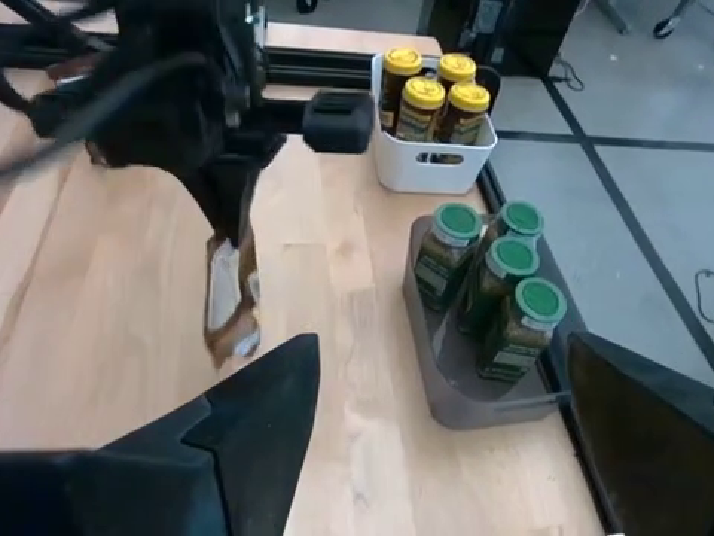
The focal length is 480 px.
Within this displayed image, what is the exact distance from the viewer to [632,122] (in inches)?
96.14

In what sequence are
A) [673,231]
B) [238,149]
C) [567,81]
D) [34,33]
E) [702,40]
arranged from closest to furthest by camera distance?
[238,149] < [34,33] < [673,231] < [567,81] < [702,40]

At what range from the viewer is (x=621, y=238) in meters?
1.862

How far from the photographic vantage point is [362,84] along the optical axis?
2.410 feet

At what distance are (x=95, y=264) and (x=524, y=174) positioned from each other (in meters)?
1.880

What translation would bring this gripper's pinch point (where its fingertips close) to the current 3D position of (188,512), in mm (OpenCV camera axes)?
(-38, 8, -54)

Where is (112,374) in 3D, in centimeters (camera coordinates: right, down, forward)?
(-20.7, 9.1, 42.4)

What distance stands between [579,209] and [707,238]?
58.0 centimetres

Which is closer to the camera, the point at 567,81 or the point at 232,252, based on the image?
the point at 232,252

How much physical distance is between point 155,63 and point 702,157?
285.7 centimetres

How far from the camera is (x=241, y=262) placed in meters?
0.344

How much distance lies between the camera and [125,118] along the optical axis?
0.731 ft

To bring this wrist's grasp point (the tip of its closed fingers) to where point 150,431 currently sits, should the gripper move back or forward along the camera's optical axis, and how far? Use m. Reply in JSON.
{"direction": "back", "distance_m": 0.042}

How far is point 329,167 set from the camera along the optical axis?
619 millimetres

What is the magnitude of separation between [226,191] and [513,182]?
1888 mm

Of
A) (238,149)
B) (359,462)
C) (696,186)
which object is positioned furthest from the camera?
(696,186)

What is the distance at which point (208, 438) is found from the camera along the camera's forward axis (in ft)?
0.204

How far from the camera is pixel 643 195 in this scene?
2.062 m

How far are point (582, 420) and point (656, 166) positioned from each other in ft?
8.588

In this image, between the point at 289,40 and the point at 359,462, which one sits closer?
the point at 359,462

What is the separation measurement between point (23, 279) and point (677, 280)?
78.99 inches

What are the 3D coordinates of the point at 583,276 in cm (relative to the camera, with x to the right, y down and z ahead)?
(83.6, 3.0, 170.5)

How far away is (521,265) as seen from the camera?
404mm

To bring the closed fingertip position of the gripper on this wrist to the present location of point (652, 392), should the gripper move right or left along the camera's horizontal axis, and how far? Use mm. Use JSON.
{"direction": "right", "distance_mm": 27}

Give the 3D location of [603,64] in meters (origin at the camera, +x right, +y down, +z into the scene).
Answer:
(1.503, -1.240, 2.812)

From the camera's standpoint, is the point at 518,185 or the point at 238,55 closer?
the point at 238,55

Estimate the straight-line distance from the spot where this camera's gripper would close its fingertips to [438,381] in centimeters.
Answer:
30.3
